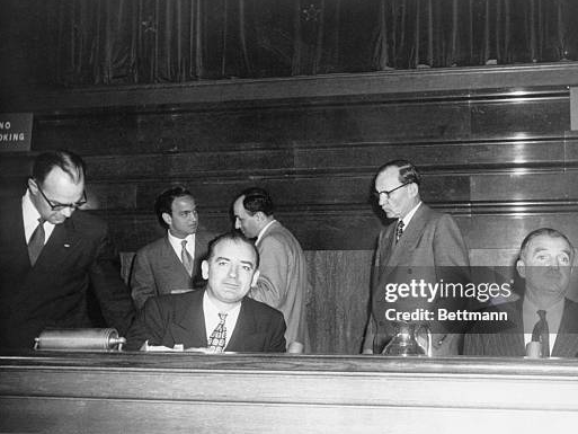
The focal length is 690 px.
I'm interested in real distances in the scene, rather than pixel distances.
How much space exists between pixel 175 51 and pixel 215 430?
12.9 ft

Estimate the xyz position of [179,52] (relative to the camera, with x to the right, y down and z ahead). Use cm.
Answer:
(-79, -119, 507)

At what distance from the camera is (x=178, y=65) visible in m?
5.06

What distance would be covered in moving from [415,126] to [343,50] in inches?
28.7

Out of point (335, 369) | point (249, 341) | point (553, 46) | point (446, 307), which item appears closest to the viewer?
point (335, 369)

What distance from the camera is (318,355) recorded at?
5.47 feet

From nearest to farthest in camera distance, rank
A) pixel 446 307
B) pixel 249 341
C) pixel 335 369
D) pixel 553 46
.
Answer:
pixel 335 369 < pixel 249 341 < pixel 446 307 < pixel 553 46

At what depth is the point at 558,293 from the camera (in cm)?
272

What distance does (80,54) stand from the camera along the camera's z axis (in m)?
5.20

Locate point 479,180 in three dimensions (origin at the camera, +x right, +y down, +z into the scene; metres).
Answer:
(1.29, -0.24, 4.67)

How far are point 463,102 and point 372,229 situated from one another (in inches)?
42.2

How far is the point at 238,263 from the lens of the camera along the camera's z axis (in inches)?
101

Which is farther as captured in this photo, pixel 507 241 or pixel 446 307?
pixel 507 241

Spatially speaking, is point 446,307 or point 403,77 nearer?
point 446,307

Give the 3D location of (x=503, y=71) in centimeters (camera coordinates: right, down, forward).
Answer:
(145, -98, 466)

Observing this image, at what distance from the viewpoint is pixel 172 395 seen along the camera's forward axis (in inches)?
64.4

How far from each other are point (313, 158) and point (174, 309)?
2600 mm

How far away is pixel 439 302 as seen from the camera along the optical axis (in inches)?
129

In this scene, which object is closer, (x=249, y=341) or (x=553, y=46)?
(x=249, y=341)

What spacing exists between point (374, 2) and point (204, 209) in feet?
6.21

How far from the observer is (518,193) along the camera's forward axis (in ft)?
15.0

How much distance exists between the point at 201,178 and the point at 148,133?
0.54 m

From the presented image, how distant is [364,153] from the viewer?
486 centimetres
